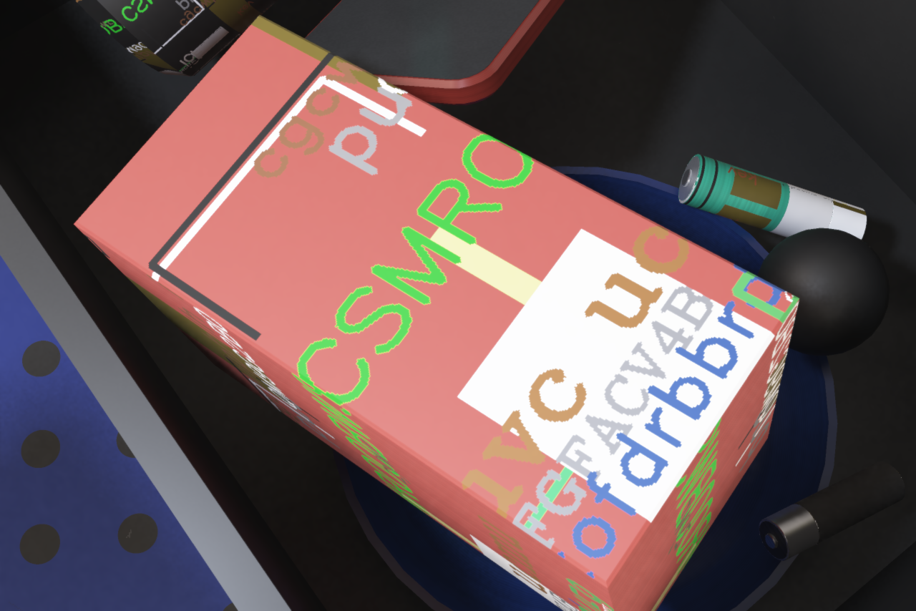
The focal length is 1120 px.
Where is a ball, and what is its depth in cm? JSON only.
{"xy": [829, 289], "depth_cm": 35.4}
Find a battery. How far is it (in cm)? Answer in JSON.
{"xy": [763, 200], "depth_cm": 39.3}
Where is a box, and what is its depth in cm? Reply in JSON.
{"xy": [454, 317], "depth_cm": 23.0}
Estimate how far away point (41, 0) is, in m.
0.467
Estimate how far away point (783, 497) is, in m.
0.387
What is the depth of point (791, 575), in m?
0.406
